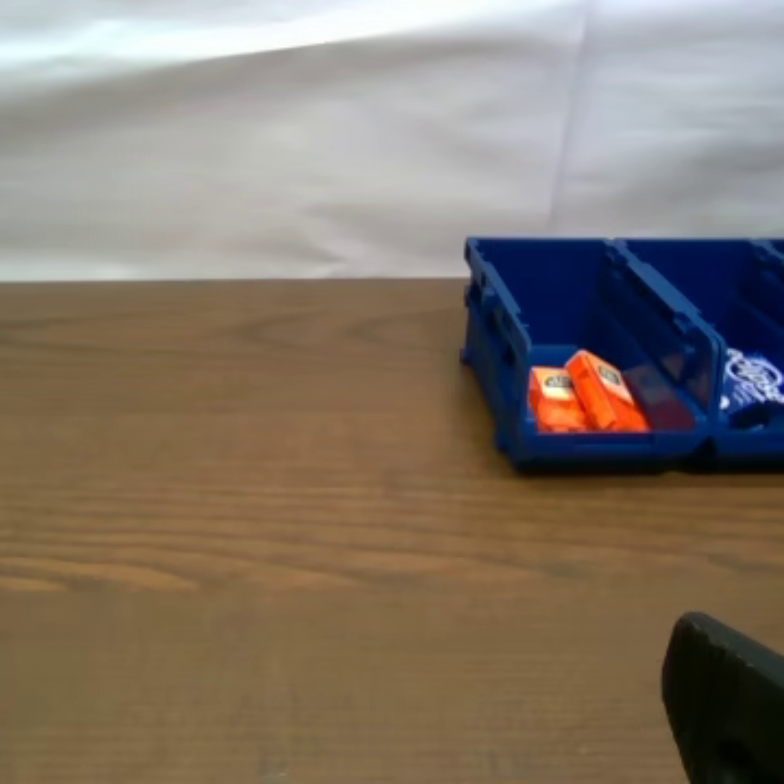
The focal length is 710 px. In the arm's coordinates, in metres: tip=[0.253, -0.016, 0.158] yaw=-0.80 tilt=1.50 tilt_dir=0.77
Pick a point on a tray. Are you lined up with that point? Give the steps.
Tray: at (584, 445)
Where the gripper would land, going straight down: below the image
Gap right in the image: about 0.129 m
Gap up in the image: about 0.242 m
Image right, in the arm's axes = (cos(yaw), sin(yaw)) = (cos(-0.80), sin(-0.80)) = (0.697, -0.717)
Image up, in the arm's axes = (-sin(yaw), cos(yaw)) = (0.717, 0.697)
Move = gap right * image right + gap up * image up = 0.129 * (0.697, -0.717) + 0.242 * (0.717, 0.697) = (0.263, 0.076) m
Target = tip + move = (0.253, -0.016) + (0.263, 0.076) = (0.516, 0.060) m
Distance to move = sqrt(0.263^2 + 0.076^2) = 0.274 m
Lined up (within 0.02 m)? 0.274 >= 0.02, so no
